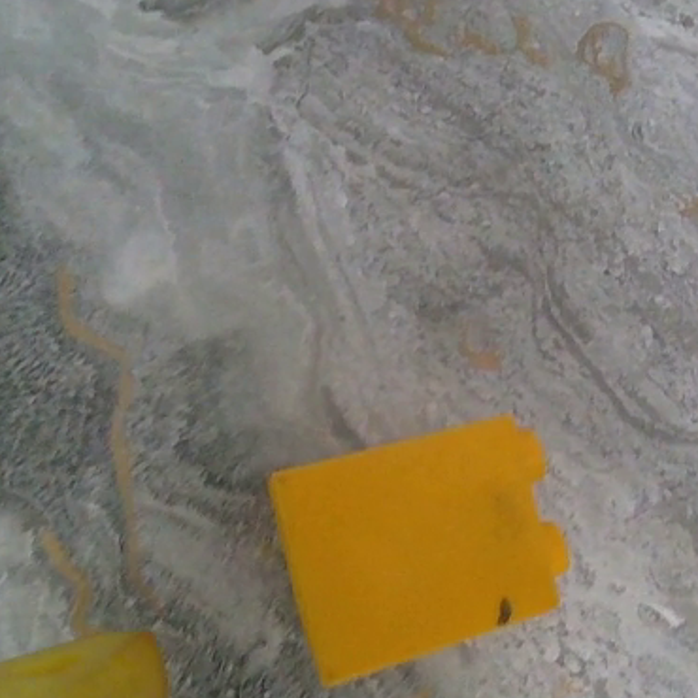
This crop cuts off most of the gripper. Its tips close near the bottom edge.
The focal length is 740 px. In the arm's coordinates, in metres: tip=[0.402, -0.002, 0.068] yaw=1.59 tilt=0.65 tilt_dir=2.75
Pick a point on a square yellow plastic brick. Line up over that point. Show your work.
Square yellow plastic brick: at (415, 546)
Where the gripper would land: (428, 643)
Offset right in the picture ≈ -0.002 m
Offset up in the picture ≈ 0.015 m
Picture right, in the arm's axes = (cos(yaw), sin(yaw)) = (cos(1.59), sin(1.59)) = (-0.019, 1.000)
Picture up, in the arm's axes = (-sin(yaw), cos(yaw)) = (-1.000, -0.019)
Move = offset right * picture right + offset up * picture up = -0.002 * (-0.019, 1.000) + 0.015 * (-1.000, -0.019) = (-0.015, -0.002) m
Target = tip + move = (0.402, -0.002) + (-0.015, -0.002) = (0.387, -0.004) m
Length of the move = sqrt((-0.015)^2 + (-0.002)^2) = 0.015 m
Lined up before the move (within 0.02 m)? 0.015 < 0.02, so yes
